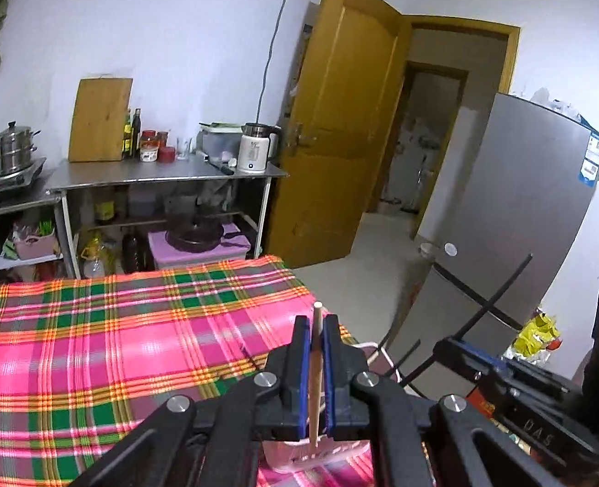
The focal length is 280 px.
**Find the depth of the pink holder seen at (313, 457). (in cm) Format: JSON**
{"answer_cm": 27.6}

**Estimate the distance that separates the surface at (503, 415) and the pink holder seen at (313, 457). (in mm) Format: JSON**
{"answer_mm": 265}

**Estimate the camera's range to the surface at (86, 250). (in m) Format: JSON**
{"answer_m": 1.159}

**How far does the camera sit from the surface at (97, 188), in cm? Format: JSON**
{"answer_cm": 115.1}

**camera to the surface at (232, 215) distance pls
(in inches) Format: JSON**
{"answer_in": 68.0}

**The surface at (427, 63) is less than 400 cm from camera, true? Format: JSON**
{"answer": true}

